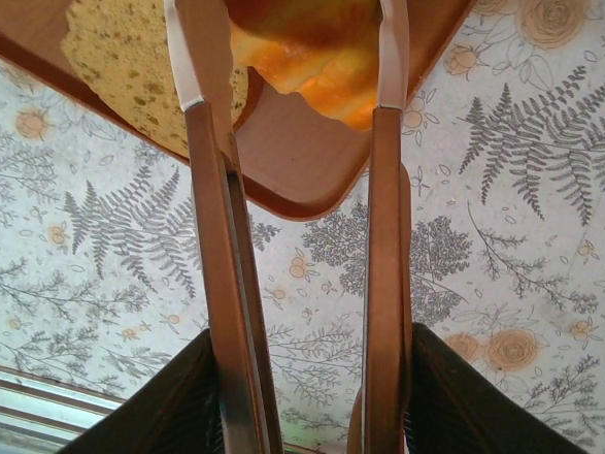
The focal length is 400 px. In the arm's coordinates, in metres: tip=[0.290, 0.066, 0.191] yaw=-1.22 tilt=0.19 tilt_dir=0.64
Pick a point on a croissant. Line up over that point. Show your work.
Croissant: at (304, 14)
Going straight down, the gripper lands at: (323, 180)
Offset right in the picture ≈ -0.004 m
Offset up in the picture ≈ 0.081 m
Picture right, in the arm's axes = (cos(yaw), sin(yaw)) = (cos(-1.22), sin(-1.22)) = (0.344, -0.939)
Picture up, in the arm's axes = (-sin(yaw), cos(yaw)) = (0.939, 0.344)
Move = offset right × picture right + offset up × picture up = -0.004 × (0.344, -0.939) + 0.081 × (0.939, 0.344) = (0.075, 0.032) m
New position = tip + move = (0.290, 0.066) + (0.075, 0.032) = (0.365, 0.098) m
Length of the move = √(0.075² + 0.032²) = 0.082 m
Already lined up (within 0.02 m)? 0.082 ≥ 0.02, so no
